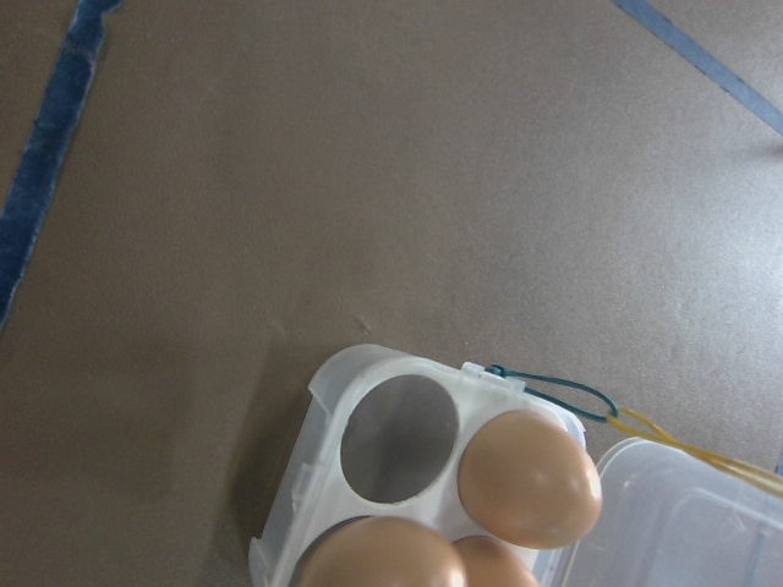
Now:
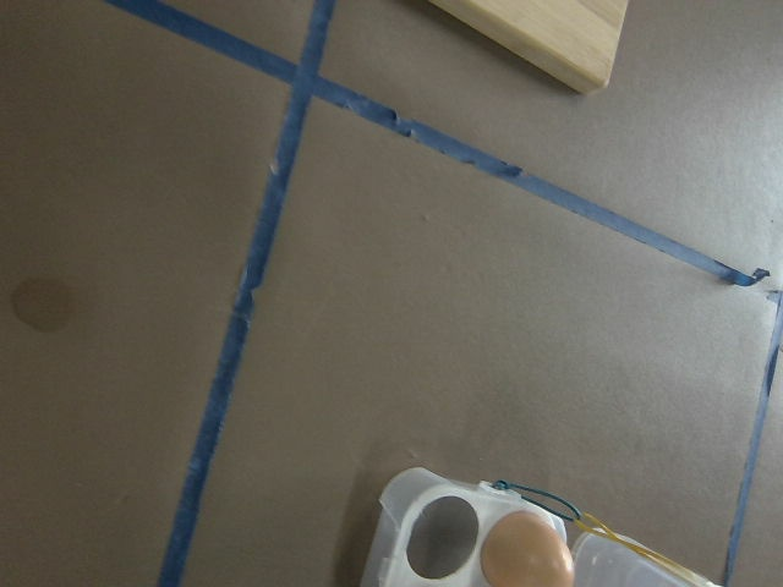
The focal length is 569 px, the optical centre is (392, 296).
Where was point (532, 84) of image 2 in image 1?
out of view
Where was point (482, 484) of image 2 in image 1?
[467, 367]
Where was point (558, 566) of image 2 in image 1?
[579, 488]
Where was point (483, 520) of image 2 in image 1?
[466, 418]
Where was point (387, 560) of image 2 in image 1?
[308, 468]
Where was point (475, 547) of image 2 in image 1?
[451, 456]
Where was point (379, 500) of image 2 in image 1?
[309, 387]
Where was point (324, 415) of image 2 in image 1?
[224, 242]
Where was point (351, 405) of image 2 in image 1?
[270, 233]
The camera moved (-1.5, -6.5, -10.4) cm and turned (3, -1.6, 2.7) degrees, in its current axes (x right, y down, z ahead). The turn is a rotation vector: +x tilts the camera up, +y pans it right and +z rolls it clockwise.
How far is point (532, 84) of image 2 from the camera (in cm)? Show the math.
Same point in image 1: out of view, so can't triangulate
Estimated depth ~ 33.1 cm
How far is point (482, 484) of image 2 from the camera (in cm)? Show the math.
Same point in image 1: (467, 367)
Lens distortion: small
Without the rotation = (467, 367) rotated by (-3, 1.6, -2.7) degrees = (488, 394)
Disparity in y = 394 - 484 = -90 px
Pixels from centre = 394 - 296 = 98 px
Depth = (focal length * move down - pixels from centre * move ahead) / disparity = (569 * (-6.5) - 98 * (-10.4)) / (-90) = (-3698.5 - (-1019.2)) / (-90) = -2679.3 / (-90) = 29.8 cm
